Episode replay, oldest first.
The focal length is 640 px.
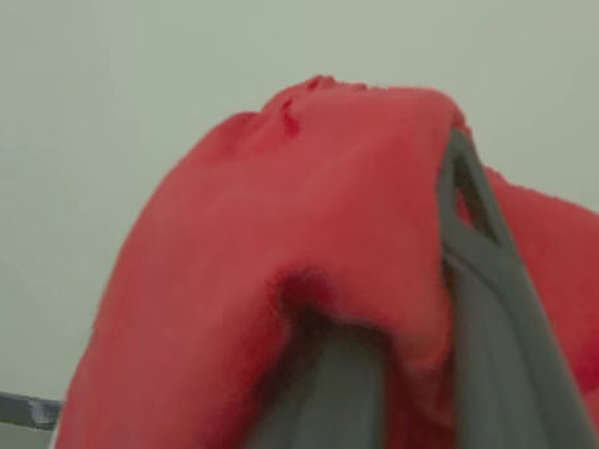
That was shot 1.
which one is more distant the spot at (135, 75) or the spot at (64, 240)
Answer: the spot at (64, 240)
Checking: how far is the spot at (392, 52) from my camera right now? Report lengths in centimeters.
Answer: about 51.4 cm
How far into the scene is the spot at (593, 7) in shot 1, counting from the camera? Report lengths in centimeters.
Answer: about 44.2 cm
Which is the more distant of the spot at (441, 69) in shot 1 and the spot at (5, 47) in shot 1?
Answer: the spot at (5, 47) in shot 1
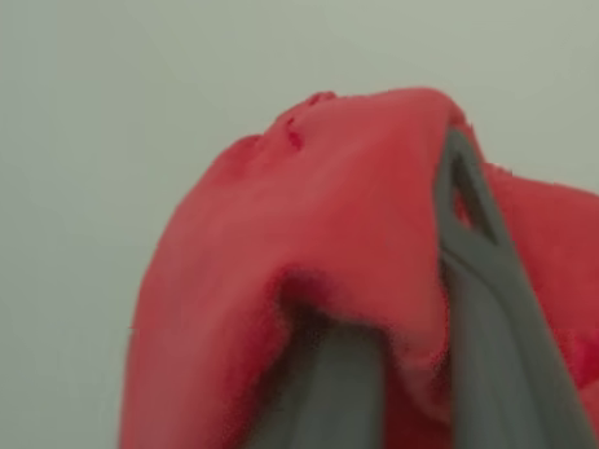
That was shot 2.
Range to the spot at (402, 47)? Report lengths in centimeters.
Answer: about 56.3 cm
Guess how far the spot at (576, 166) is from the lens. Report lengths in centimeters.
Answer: about 62.5 cm
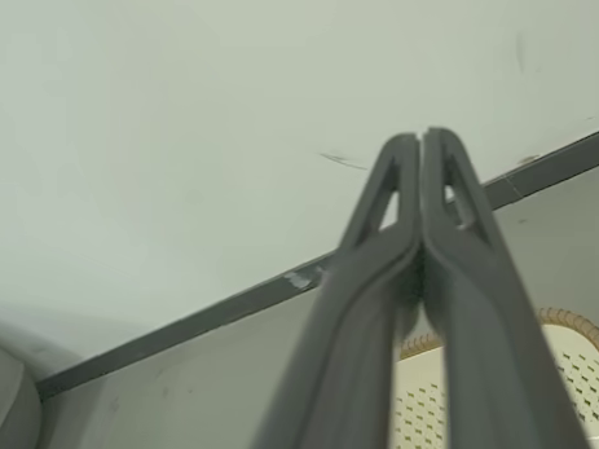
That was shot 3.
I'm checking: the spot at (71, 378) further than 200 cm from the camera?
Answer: no
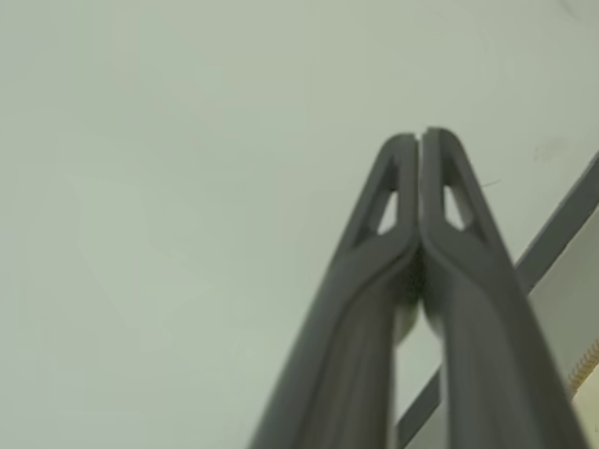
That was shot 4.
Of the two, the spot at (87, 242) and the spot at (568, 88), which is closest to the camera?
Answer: the spot at (568, 88)
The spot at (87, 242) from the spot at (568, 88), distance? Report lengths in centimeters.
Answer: about 58.6 cm
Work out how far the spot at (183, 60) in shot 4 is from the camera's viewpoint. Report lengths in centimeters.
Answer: about 61.9 cm
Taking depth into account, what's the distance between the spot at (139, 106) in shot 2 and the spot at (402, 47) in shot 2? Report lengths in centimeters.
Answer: about 24.3 cm
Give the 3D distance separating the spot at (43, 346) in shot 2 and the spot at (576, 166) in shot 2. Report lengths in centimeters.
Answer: about 57.5 cm
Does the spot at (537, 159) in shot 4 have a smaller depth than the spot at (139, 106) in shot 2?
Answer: no
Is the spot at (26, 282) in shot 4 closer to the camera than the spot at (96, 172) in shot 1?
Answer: no
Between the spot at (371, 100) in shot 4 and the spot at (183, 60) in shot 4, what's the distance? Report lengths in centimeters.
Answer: about 19.0 cm
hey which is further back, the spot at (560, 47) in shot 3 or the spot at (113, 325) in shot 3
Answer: the spot at (113, 325) in shot 3
